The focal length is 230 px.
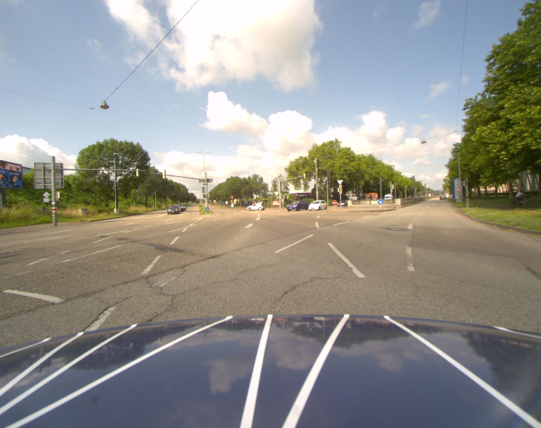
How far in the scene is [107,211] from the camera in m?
39.3

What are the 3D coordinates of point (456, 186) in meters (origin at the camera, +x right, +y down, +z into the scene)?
(50.36, -7.56, 61.06)

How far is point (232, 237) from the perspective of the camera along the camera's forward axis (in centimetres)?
933

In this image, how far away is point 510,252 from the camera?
6689 millimetres

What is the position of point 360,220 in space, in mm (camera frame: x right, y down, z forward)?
(6782, 481, 17160)

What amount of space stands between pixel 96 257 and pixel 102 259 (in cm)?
46

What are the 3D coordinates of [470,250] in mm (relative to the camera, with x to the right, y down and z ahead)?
(6124, 1105, 6987)

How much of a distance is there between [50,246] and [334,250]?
1134cm

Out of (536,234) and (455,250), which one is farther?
(536,234)

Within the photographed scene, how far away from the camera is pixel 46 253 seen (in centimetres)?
771

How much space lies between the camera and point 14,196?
89.8 feet

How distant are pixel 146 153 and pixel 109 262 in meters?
39.5

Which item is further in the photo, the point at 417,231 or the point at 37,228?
the point at 37,228

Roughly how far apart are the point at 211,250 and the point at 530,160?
22391mm

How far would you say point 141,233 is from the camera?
11800 millimetres

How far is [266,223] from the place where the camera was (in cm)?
1413

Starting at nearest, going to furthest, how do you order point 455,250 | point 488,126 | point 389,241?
point 455,250
point 389,241
point 488,126

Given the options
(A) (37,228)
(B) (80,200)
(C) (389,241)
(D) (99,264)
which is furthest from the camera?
(B) (80,200)

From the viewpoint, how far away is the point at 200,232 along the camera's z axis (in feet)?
36.2

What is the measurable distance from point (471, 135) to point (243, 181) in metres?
45.6

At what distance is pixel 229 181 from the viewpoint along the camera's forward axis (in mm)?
67169

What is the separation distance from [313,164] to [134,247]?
4862cm

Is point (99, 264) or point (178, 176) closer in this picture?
point (99, 264)
